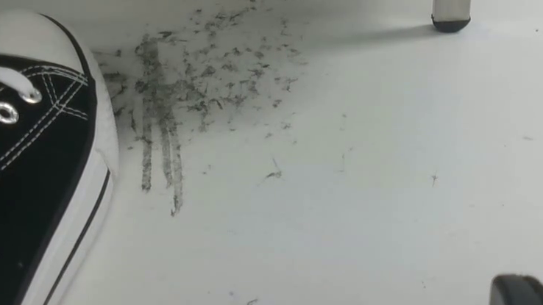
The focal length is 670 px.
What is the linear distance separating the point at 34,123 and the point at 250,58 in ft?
0.455

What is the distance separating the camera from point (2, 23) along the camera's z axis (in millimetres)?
343

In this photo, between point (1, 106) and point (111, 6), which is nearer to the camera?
point (1, 106)

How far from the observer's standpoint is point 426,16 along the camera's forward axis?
1.304ft

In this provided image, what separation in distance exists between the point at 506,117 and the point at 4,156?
0.229 metres

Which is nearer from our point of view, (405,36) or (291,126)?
(291,126)

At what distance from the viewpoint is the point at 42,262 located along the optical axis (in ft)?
0.890

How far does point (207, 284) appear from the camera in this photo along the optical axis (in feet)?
0.926

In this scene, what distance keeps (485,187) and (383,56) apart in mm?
112

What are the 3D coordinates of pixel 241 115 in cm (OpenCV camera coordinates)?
(-1.6, -2.0, 35.7)

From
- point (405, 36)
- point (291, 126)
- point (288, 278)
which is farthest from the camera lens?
point (405, 36)

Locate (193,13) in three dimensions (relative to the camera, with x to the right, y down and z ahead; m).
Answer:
(-0.049, -0.089, 0.436)

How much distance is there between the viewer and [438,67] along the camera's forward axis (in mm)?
361

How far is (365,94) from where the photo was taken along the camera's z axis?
354 mm

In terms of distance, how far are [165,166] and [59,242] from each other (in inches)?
2.81

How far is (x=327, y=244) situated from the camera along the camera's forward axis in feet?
0.942

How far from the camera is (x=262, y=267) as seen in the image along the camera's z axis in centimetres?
28.4

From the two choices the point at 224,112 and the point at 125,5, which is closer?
the point at 224,112

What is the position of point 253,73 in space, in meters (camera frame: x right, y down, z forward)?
(-0.010, -0.045, 0.382)

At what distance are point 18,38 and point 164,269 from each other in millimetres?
135

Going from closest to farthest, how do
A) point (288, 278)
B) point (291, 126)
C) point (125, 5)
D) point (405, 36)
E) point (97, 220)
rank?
point (288, 278) < point (97, 220) < point (291, 126) < point (405, 36) < point (125, 5)

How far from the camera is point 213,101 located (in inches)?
14.51
